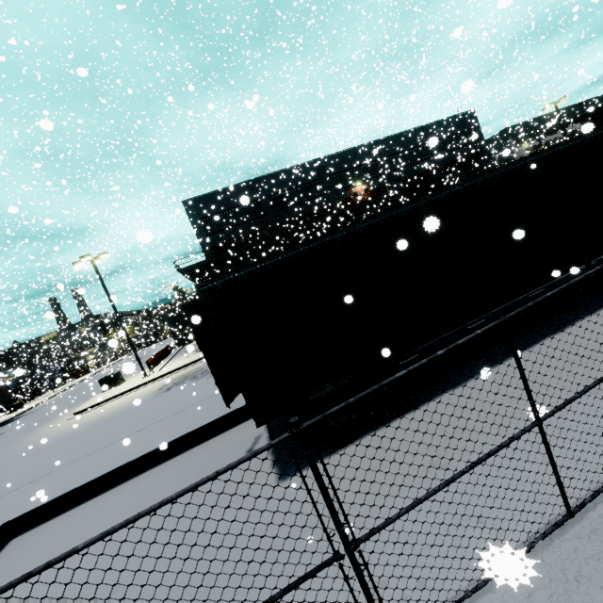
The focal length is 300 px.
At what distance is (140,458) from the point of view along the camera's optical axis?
8359 mm

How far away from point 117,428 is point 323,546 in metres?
12.8

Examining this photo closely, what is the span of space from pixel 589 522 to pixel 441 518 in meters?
1.31

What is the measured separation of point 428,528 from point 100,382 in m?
28.4

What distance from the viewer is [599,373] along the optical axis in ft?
16.2

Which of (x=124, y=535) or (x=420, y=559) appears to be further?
(x=124, y=535)

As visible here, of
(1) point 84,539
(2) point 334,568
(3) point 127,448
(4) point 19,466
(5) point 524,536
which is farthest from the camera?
(4) point 19,466

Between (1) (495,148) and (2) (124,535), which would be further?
(1) (495,148)

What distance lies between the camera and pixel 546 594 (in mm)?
2363

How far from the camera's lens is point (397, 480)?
460 cm

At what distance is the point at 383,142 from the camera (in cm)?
3847

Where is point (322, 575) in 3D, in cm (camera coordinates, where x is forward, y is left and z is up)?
(336, -24, -305)

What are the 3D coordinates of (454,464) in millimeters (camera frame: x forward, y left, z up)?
(4293, -2180, -2328)

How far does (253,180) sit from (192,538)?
3437 cm

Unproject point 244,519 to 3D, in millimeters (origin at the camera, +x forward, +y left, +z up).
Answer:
(5090, 962, -3682)

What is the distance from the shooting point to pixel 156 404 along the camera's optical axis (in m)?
14.6

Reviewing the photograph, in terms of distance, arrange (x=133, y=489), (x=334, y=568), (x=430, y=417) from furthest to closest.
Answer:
(x=133, y=489)
(x=430, y=417)
(x=334, y=568)

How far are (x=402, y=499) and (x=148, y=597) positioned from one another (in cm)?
391

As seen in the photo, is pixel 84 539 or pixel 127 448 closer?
pixel 84 539

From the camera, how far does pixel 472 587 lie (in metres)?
2.65

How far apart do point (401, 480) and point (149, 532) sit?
4.87 meters

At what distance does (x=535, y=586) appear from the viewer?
2.46 metres

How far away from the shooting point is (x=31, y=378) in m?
62.8
